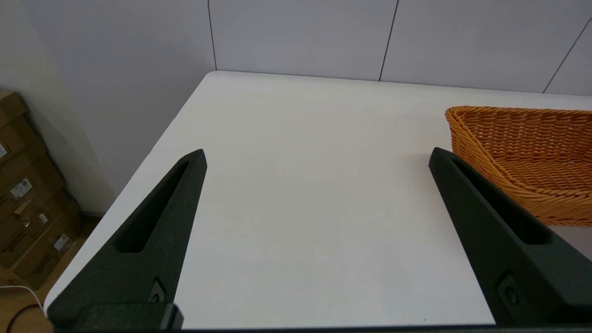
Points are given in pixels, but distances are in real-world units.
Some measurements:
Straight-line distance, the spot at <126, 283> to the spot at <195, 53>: 757 millimetres.
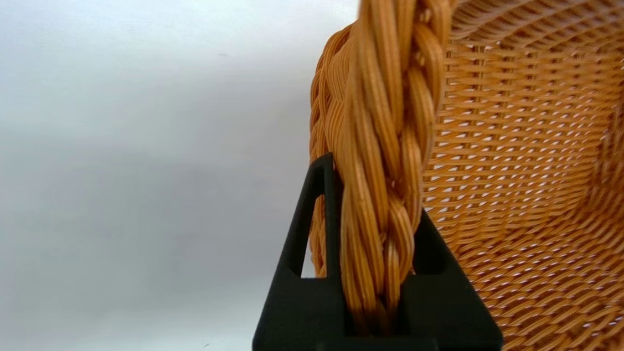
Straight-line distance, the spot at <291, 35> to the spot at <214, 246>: 177 millimetres.
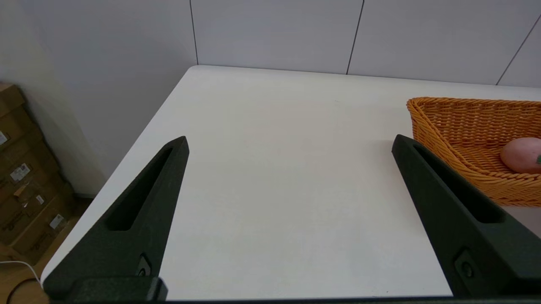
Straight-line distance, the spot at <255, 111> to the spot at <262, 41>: 238 millimetres.
